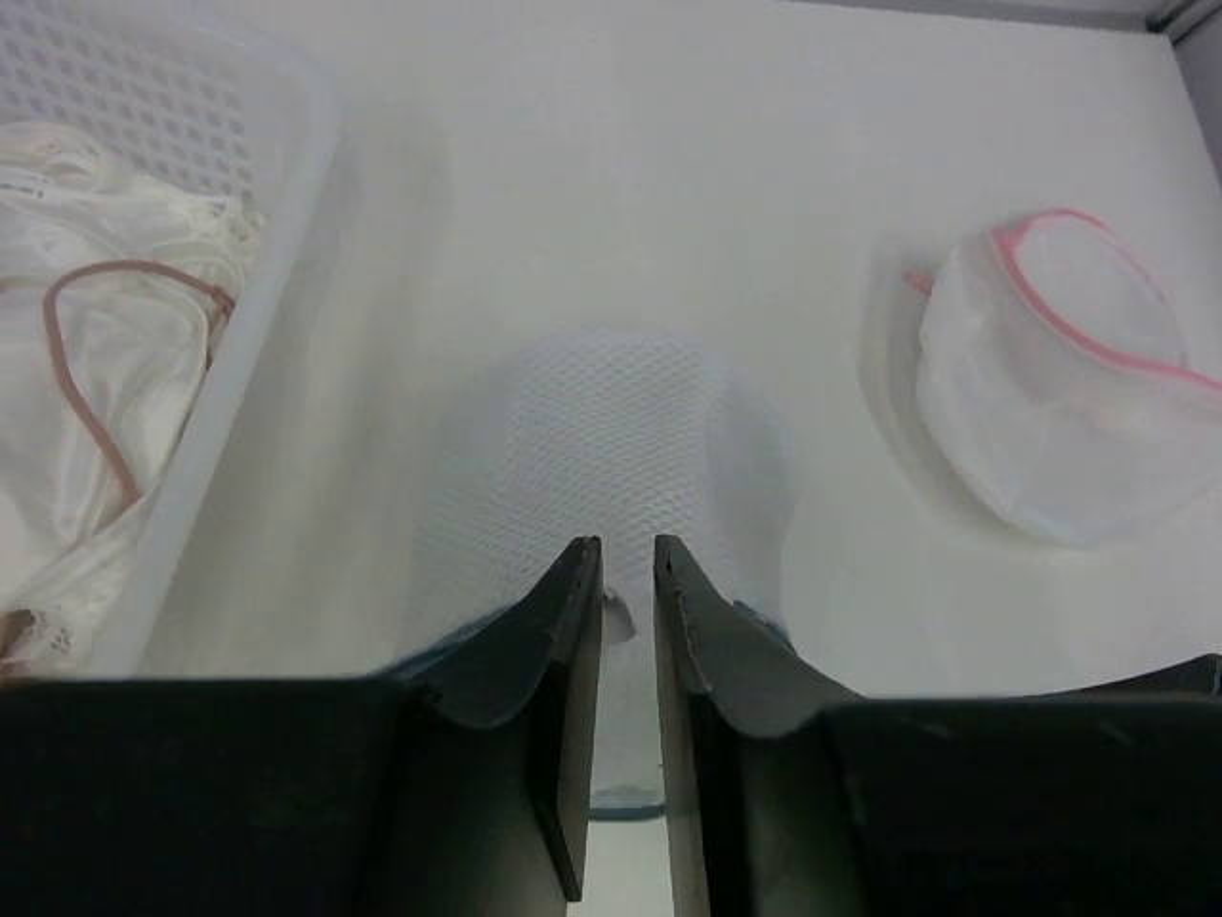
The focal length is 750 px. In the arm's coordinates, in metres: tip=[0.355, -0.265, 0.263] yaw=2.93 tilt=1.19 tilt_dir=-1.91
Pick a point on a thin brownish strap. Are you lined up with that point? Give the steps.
Thin brownish strap: at (111, 453)
Spot straight below the gripper: (489, 634)
Error right in the image: about -0.149 m
Error up in the image: about 0.055 m
Image right, in the arm's axes = (cos(yaw), sin(yaw)) = (cos(2.93), sin(2.93)) = (-0.978, 0.210)
Image up, in the arm's axes = (-sin(yaw), cos(yaw)) = (-0.210, -0.978)
Move = error right * image right + error up * image up = -0.149 * (-0.978, 0.210) + 0.055 * (-0.210, -0.978) = (0.134, -0.085) m
New position = tip + move = (0.355, -0.265) + (0.134, -0.085) = (0.489, -0.350) m
Length of the move = sqrt(0.134^2 + (-0.085)^2) = 0.159 m
Lined up (within 0.02 m)? 0.159 >= 0.02, so no
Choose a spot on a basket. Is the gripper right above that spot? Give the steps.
Basket: at (218, 109)
Spot straight below the gripper: (489, 634)
Error right in the image: about -0.141 m
Error up in the image: about 0.221 m
Image right, in the arm's axes = (cos(yaw), sin(yaw)) = (cos(2.93), sin(2.93)) = (-0.978, 0.210)
Image up, in the arm's axes = (-sin(yaw), cos(yaw)) = (-0.210, -0.978)
Move = error right * image right + error up * image up = -0.141 * (-0.978, 0.210) + 0.221 * (-0.210, -0.978) = (0.091, -0.246) m
New position = tip + move = (0.355, -0.265) + (0.091, -0.246) = (0.446, -0.511) m
Length of the move = sqrt(0.091^2 + (-0.246)^2) = 0.262 m
Lined up (within 0.02 m)? 0.262 >= 0.02, so no
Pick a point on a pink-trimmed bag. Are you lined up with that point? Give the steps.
Pink-trimmed bag: at (1062, 400)
Spot straight below the gripper: (489, 634)
Error right in the image: about 0.321 m
Error up in the image: about 0.135 m
Image right, in the arm's axes = (cos(yaw), sin(yaw)) = (cos(2.93), sin(2.93)) = (-0.978, 0.210)
Image up, in the arm's axes = (-sin(yaw), cos(yaw)) = (-0.210, -0.978)
Move = error right * image right + error up * image up = 0.321 * (-0.978, 0.210) + 0.135 * (-0.210, -0.978) = (-0.342, -0.065) m
New position = tip + move = (0.355, -0.265) + (-0.342, -0.065) = (0.013, -0.330) m
Length of the move = sqrt((-0.342)^2 + (-0.065)^2) = 0.348 m
Lined up (within 0.02 m)? 0.348 >= 0.02, so no
